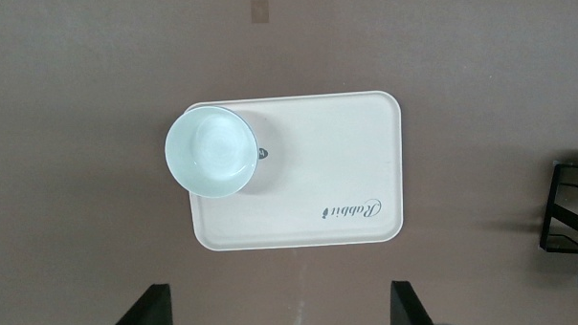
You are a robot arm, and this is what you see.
Please estimate the fingertips' distance from the white bowl at x=211, y=142. About 383 mm
The gripper tips — how far from the white tray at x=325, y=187? About 379 mm
